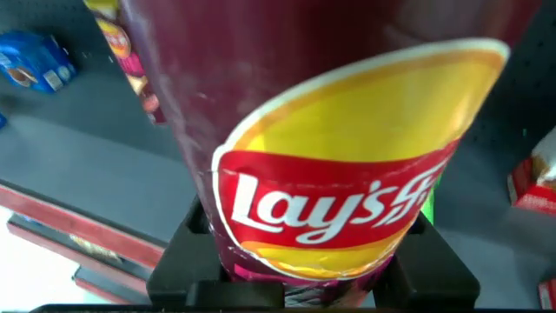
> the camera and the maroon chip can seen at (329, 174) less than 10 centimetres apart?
Yep.
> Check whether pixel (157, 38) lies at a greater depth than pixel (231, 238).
Nope.
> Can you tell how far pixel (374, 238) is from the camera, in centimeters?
6.0
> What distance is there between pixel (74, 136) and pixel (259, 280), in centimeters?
51.9
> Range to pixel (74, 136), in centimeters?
46.7
